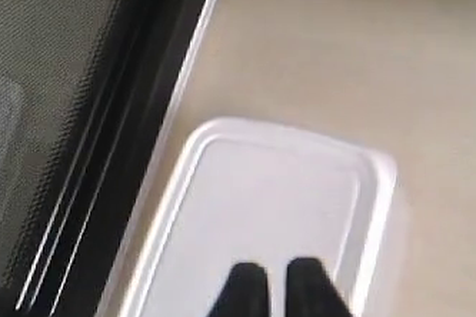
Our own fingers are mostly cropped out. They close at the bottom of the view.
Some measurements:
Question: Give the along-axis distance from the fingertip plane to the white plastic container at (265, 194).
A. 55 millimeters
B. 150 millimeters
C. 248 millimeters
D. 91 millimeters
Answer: C

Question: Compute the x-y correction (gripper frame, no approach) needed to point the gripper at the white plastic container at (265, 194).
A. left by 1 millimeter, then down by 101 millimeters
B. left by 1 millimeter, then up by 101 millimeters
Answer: A

